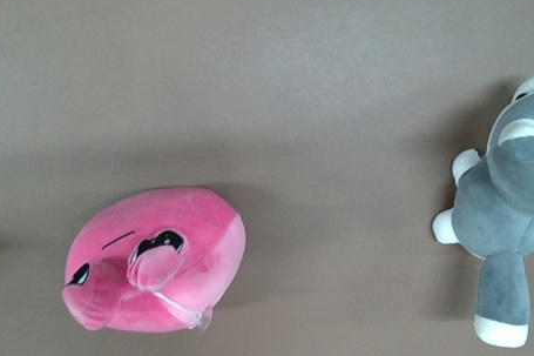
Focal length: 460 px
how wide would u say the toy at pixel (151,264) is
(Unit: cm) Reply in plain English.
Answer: The estimated width of the toy at pixel (151,264) is 16.3 cm.
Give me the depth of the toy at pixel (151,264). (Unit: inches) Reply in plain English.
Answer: The toy at pixel (151,264) sits 14.0 in from the camera.
